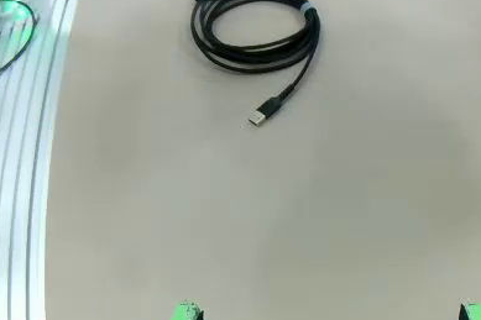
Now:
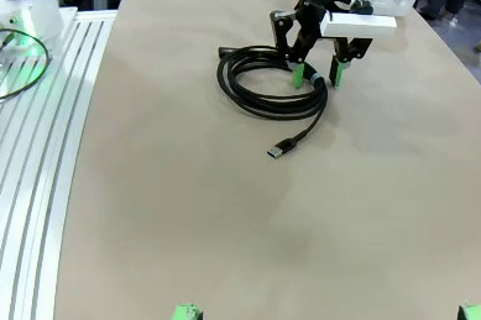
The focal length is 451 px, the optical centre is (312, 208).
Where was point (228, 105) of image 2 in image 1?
[205, 63]
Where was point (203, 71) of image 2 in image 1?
[178, 21]
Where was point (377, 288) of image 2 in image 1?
[374, 279]
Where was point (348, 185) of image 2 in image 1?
[343, 148]
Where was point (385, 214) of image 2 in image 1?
[386, 181]
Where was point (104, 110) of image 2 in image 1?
[74, 93]
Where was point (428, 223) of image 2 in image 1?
[438, 186]
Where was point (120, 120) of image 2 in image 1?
[91, 102]
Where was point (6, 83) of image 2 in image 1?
out of view
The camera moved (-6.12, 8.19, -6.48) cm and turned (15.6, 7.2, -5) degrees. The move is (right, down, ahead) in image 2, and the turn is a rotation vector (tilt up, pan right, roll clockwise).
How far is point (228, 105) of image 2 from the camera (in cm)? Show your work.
Same point in image 1: (205, 63)
Lens distortion: too large to triangulate
Depth ≈ 53.1 cm
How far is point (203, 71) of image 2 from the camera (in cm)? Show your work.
Same point in image 1: (178, 21)
Lens distortion: too large to triangulate
Depth ≈ 57.3 cm
